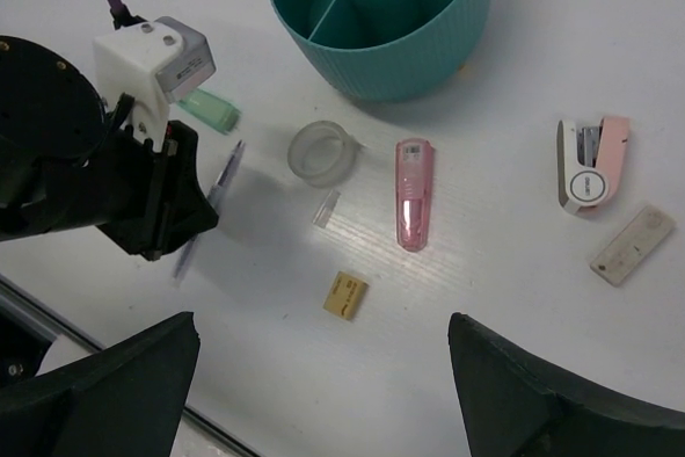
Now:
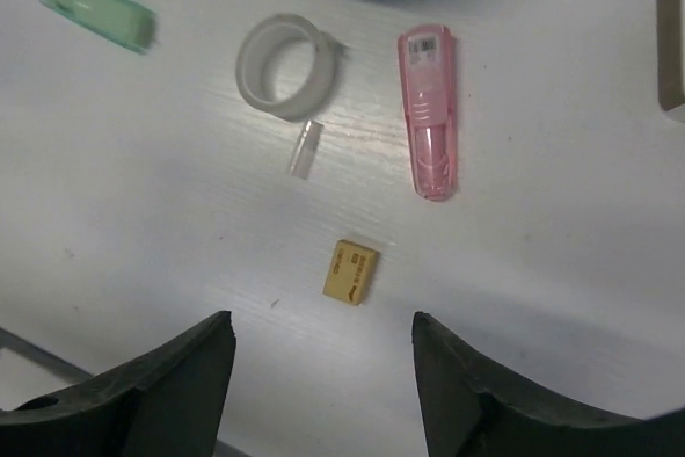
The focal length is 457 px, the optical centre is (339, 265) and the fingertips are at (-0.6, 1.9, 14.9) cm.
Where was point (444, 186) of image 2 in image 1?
[417, 240]
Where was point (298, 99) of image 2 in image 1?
[326, 174]
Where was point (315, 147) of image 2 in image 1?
[333, 207]
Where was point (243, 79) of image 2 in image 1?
[292, 157]
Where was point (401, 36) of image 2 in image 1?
[399, 143]
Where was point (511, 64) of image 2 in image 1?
[468, 168]
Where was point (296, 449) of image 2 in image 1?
[278, 436]
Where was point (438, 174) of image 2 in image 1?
[414, 232]
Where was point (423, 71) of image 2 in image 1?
[410, 165]
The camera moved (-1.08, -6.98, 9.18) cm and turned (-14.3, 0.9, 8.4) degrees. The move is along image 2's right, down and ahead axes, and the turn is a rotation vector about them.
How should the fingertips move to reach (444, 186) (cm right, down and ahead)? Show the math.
Match in image 1: (417, 240)
Lens distortion: small
Corrected for the turn = (417, 240) rotated by (14.3, -0.9, -8.4) degrees = (400, 111)
Disparity in y = 111 - 186 = -75 px
Pixels from centre = 111 - 265 = -154 px
Depth = (focal length · move down - pixels from centre · move ahead) / disparity = (457 · (-6.98) - (-154) · 9.18) / (-75) = (-3189.86 - (-1413.72)) / (-75) = -1776.14 / (-75) = 23.7 cm
Right of the camera = (x - centre x) · depth / focal length = (444 - 339) · 23.7 / 457 = 5.4 cm
Down from the camera = (y - centre y) · depth / focal length = (186 - 265) · 23.7 / 457 = -4.1 cm
Offset = (right, down, depth) - fingertips = (5.4, -4.1, 23.7) - (-0.6, 1.9, 14.9) = (6.0, -6.0, 8.8) cm
Between the fingers? no
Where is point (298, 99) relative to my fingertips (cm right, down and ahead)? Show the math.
Match in image 1: (326, 174)
Lens distortion: small
Corrected for the turn = (326, 174) rotated by (14.3, -0.9, -8.4) degrees = (294, 51)
Disparity in y = 51 - 99 = -48 px
Pixels from centre = 51 - 265 = -214 px
Depth = (focal length · move down - pixels from centre · move ahead) / disparity = (457 · (-6.98) - (-214) · 9.18) / (-48) = (-3189.86 - (-1964.52)) / (-48) = -1225.34 / (-48) = 25.5 cm
Right of the camera = (x - centre x) · depth / focal length = (298 - 339) · 25.5 / 457 = -2.3 cm
Down from the camera = (y - centre y) · depth / focal length = (99 - 265) · 25.5 / 457 = -9.3 cm
Offset = (right, down, depth) - fingertips = (-2.3, -9.3, 25.5) - (-0.6, 1.9, 14.9) = (-1.7, -11.2, 10.6) cm
Between the fingers? no
